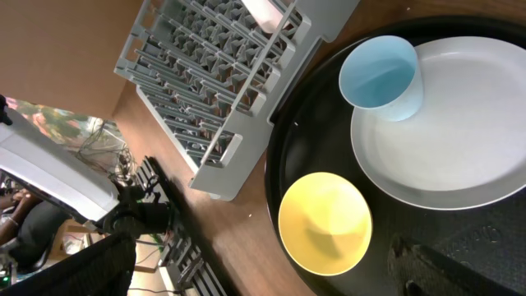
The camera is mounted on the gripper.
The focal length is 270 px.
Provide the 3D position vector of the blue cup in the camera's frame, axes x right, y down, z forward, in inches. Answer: (5.6, -3.3, 12.4)
